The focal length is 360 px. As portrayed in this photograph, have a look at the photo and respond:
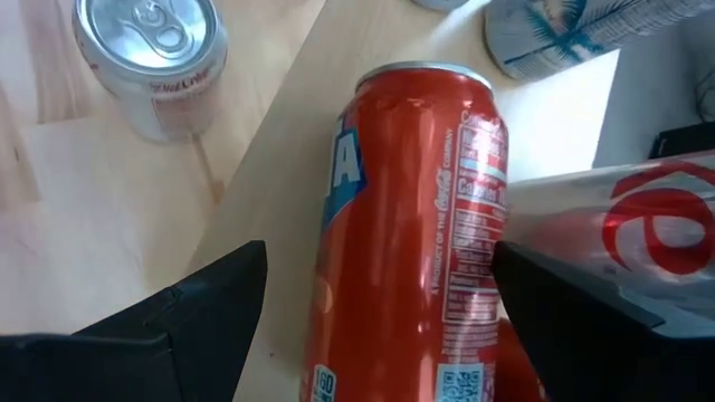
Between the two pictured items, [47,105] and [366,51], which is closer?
[366,51]

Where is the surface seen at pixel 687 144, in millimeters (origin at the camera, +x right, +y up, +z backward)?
(1707, 267, -1848)

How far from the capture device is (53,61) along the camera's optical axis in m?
0.24

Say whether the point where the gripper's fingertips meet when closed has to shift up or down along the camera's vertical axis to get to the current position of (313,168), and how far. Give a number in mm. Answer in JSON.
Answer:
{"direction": "up", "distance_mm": 31}

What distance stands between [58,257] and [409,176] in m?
0.25

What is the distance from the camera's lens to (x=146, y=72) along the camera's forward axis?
15.8 centimetres

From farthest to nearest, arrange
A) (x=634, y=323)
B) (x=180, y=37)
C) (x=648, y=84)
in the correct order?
(x=648, y=84)
(x=180, y=37)
(x=634, y=323)

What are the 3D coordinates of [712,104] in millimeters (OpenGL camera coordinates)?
(2219, 573, -2242)

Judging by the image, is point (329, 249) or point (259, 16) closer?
point (329, 249)

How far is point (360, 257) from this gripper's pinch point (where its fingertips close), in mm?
12

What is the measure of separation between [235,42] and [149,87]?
149 mm

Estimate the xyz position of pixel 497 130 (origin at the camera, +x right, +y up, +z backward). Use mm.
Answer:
(44, 21, -112)

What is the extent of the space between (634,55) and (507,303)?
2515mm

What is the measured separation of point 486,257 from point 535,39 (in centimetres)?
13.0

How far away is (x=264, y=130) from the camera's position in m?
0.15

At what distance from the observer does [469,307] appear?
10.1cm

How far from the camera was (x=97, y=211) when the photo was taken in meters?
0.24

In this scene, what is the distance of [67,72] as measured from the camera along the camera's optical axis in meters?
0.24

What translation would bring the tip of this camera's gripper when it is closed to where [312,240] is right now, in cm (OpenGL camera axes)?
(-2.9, 0.0, -4.5)

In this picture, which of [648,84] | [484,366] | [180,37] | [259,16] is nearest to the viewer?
[484,366]

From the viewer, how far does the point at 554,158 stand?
222mm

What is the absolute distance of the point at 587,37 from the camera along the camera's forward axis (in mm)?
164

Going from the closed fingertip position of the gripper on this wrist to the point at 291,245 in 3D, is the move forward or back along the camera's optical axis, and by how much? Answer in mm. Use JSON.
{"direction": "forward", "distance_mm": 41}

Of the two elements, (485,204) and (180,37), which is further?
(180,37)

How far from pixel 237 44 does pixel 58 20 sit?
117 mm

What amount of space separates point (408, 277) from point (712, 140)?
2429mm

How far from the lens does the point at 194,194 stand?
27.0 cm
